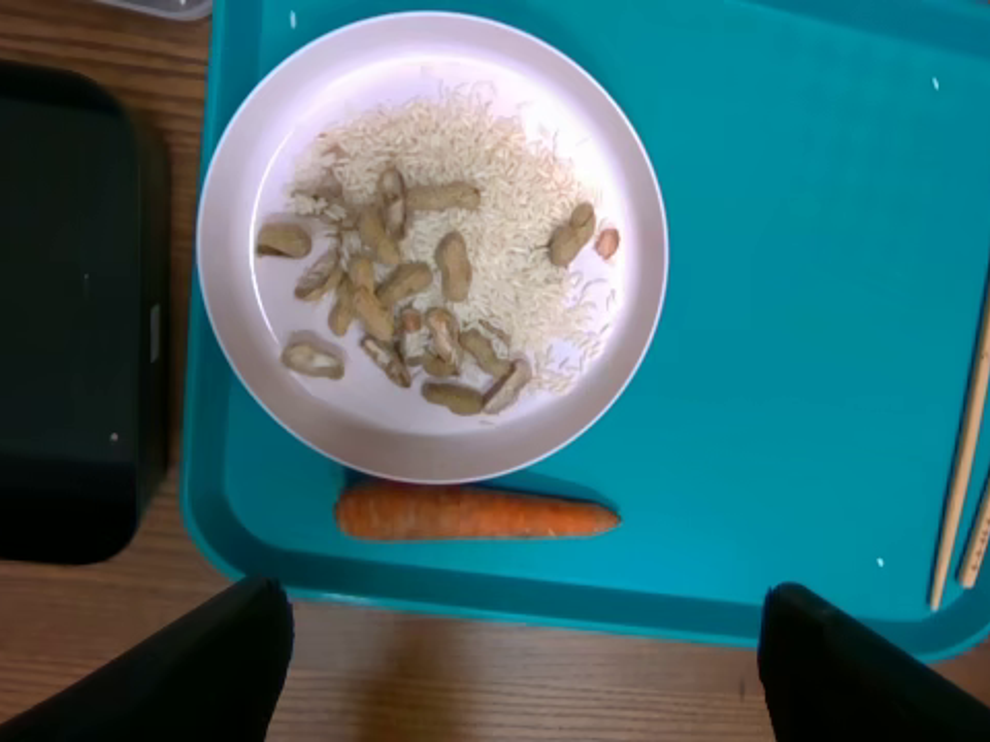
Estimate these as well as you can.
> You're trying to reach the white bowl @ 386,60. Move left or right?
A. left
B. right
A
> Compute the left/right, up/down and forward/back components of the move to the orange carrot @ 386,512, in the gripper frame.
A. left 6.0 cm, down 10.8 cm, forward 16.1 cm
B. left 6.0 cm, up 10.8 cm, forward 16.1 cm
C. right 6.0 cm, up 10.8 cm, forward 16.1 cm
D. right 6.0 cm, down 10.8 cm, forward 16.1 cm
A
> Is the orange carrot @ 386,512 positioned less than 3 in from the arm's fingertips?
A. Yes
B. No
B
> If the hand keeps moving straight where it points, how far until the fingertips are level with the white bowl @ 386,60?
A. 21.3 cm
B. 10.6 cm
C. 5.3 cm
A
